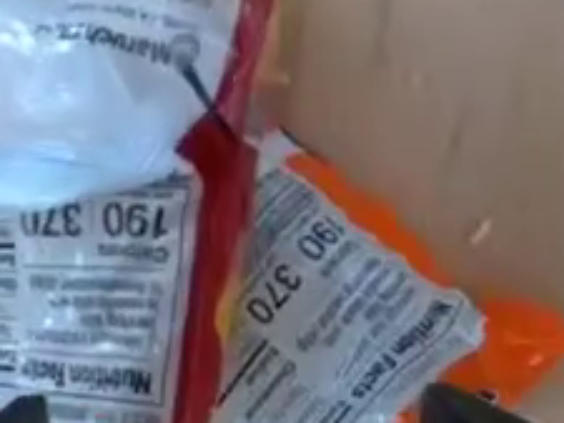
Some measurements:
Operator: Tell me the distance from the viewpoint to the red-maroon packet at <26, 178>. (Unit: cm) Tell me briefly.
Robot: From the lens, the red-maroon packet at <26, 178> is about 13.3cm away.
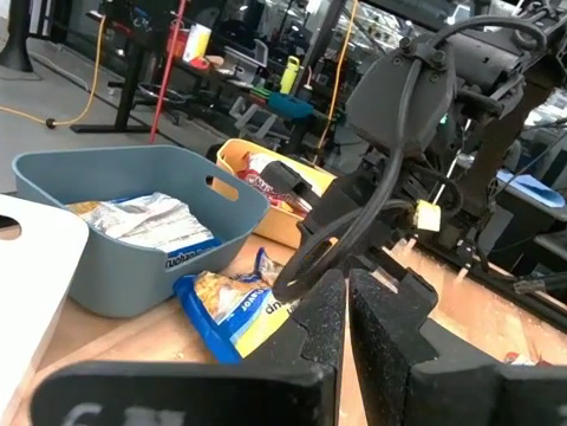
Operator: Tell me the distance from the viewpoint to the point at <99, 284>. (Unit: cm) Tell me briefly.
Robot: From the lens, the point at <99, 284> is about 27.9cm away.
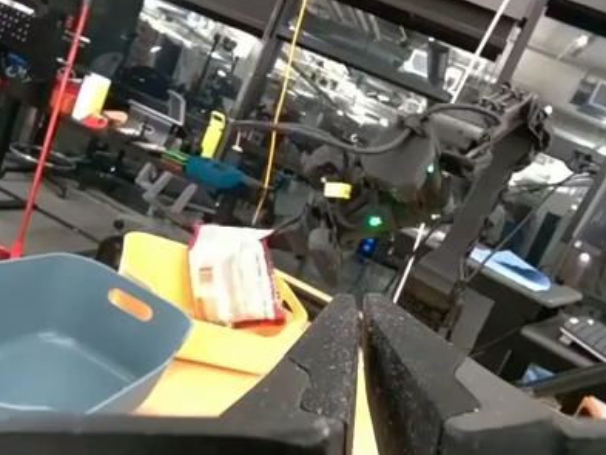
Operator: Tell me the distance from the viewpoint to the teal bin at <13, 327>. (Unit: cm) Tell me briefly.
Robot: From the lens, the teal bin at <13, 327> is about 42.6cm away.
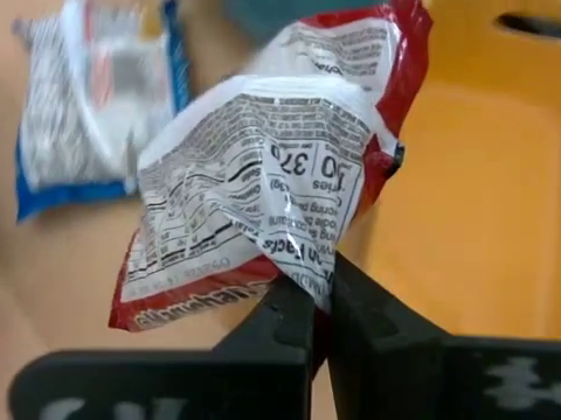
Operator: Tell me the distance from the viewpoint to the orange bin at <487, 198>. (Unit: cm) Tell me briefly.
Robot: From the lens, the orange bin at <487, 198> is about 25.6cm away.
